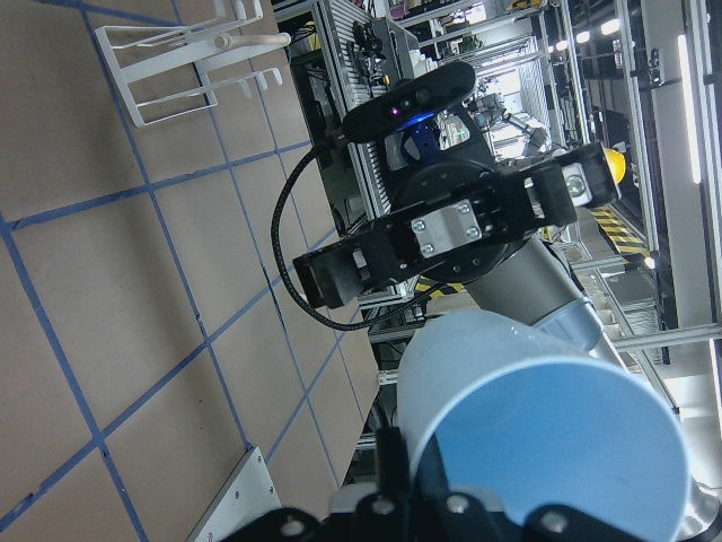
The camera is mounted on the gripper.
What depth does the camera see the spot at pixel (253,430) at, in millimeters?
Its depth is about 868 millimeters.
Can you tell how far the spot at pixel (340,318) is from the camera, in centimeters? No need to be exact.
Depth: 123 centimeters.
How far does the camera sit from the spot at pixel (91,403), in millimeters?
It's 571 millimeters away.
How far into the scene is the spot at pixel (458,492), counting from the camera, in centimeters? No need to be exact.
It's roughly 12 centimeters from the lens.
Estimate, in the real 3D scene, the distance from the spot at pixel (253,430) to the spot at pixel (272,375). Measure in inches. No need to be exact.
Roughly 5 inches in a straight line.
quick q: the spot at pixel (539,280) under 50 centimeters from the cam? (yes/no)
Yes.
